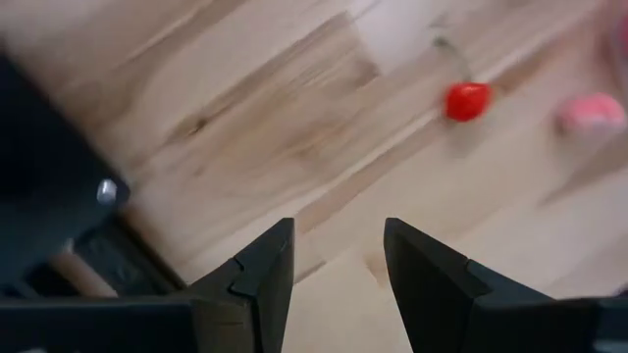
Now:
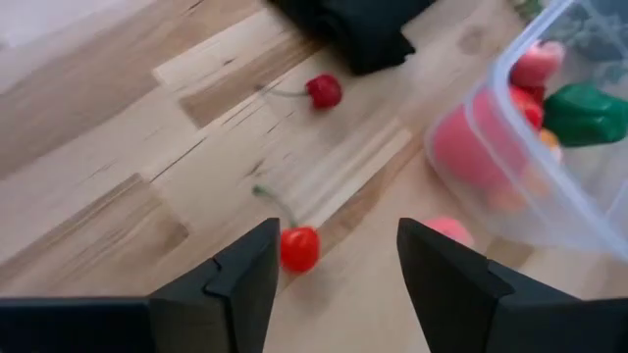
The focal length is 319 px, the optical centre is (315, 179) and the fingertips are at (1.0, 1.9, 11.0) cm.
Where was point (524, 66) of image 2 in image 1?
out of view
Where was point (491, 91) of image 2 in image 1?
out of view
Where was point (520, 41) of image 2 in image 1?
out of view
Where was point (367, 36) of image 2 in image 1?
out of view
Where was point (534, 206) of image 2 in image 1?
out of view
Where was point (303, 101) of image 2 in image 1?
out of view
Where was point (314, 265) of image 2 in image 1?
[476, 117]
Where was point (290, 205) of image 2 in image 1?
[467, 60]
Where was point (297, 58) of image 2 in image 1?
out of view
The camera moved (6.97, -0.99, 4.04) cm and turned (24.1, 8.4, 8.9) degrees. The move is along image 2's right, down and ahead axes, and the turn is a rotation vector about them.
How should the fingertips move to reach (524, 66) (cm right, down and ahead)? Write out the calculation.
Match in image 1: out of view, so can't triangulate
Depth by eye ≈ 21.4 cm
Right of the camera ≈ 14.2 cm
Down from the camera ≈ -7.7 cm
From the fingertips = (right, down, depth) - fingertips = (14.2, -7.7, 21.4) - (1.0, 1.9, 11.0) = (13.2, -9.6, 10.4) cm
Would closing now pinch that exact spot? no
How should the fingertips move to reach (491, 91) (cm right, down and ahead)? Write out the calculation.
Match in image 1: out of view, so can't triangulate
Depth by eye ≈ 14.7 cm
Right of the camera = (x - centre x) · depth / focal length = (491 - 315) · 14.7 / 319 = 8.1 cm
Down from the camera = (y - centre y) · depth / focal length = (91 - 179) · 14.7 / 319 = -4.1 cm
From the fingertips = (right, down, depth) - fingertips = (8.1, -4.1, 14.7) - (1.0, 1.9, 11.0) = (7.1, -6.0, 3.7) cm
Would closing now pinch that exact spot? no
